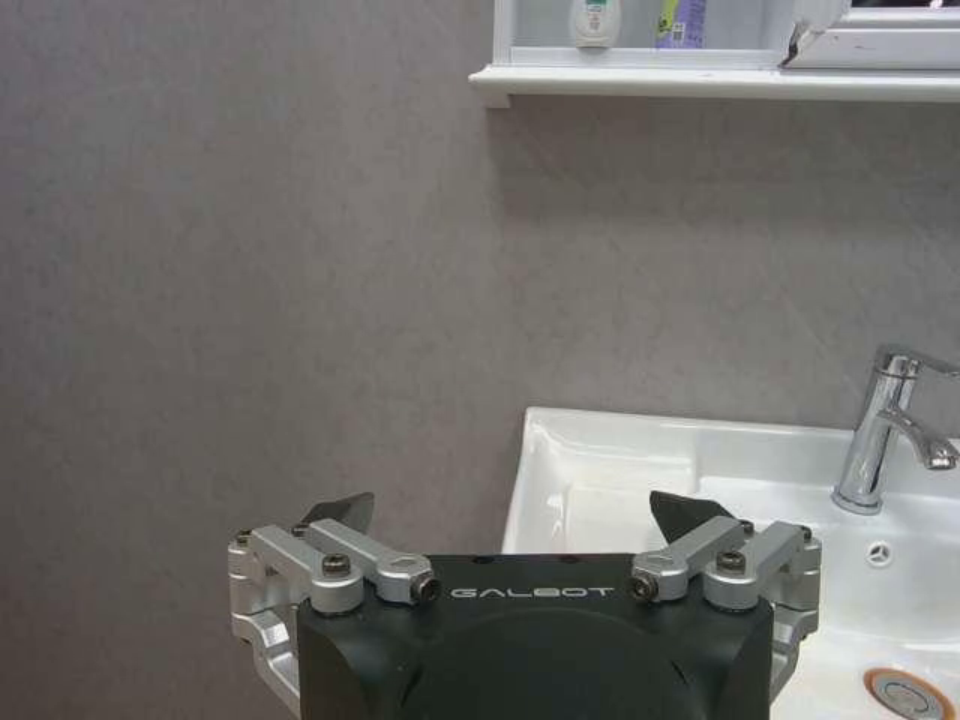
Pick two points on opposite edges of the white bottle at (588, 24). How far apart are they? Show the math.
Real size ≈ 4.8 cm
Opposite edges: (570, 24), (620, 24)
Size in pixels = 620 − 570 = 50 px
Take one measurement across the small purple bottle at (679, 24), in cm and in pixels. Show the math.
Real size ≈ 4.4 cm
Opposite edges: (659, 24), (704, 24)
Size in pixels = 704 − 659 = 45 px
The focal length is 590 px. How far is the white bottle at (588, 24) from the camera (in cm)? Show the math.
Distance = focal length × real size / size in pixels = 590 × 4.8 / 50 = 56.6 cm
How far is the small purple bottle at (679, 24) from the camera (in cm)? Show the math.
Distance = focal length × real size / size in pixels = 590 × 4.4 / 45 = 57.7 cm
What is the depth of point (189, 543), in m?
0.900
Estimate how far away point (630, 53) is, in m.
0.569
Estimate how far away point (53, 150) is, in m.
0.742
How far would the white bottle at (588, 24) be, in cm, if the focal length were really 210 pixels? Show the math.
Distance = focal length × real size / size in pixels = 210 × 4.8 / 50 = 20.2 cm
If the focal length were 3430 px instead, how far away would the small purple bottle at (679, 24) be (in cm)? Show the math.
Distance = focal length × real size / size in pixels = 3430 × 4.4 / 45 = 335.4 cm
